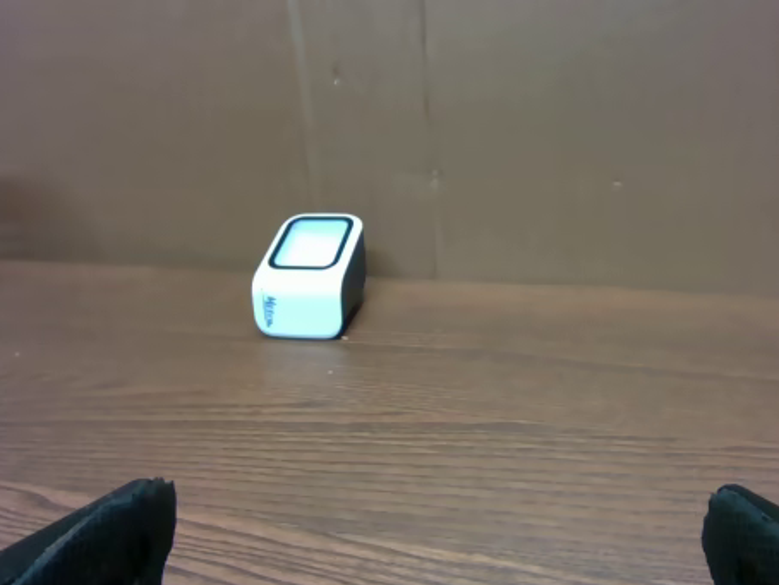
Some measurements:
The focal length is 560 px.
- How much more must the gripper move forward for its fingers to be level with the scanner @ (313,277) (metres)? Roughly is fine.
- 0.40 m
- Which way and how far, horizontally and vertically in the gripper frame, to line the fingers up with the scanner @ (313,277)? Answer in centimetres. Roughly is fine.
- left by 12 cm, down by 12 cm
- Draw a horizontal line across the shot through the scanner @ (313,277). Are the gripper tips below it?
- yes
